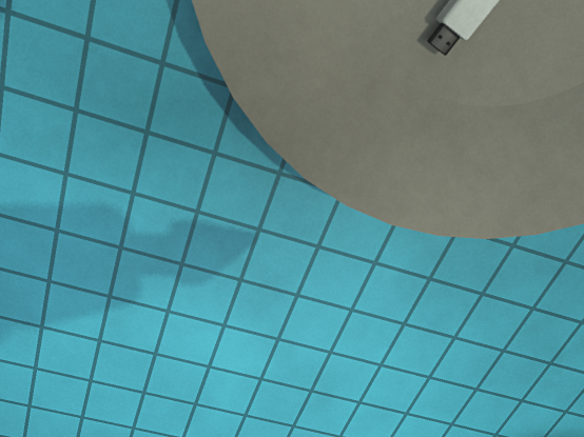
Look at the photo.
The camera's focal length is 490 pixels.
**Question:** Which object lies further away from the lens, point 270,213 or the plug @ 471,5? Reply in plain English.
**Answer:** That would be point 270,213.

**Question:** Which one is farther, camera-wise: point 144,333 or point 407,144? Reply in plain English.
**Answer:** Point 144,333 is farther.

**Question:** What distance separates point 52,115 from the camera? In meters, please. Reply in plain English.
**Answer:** 0.176 m, roughly.

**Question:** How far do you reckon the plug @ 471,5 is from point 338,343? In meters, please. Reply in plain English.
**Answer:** Best guess: 0.150 m.

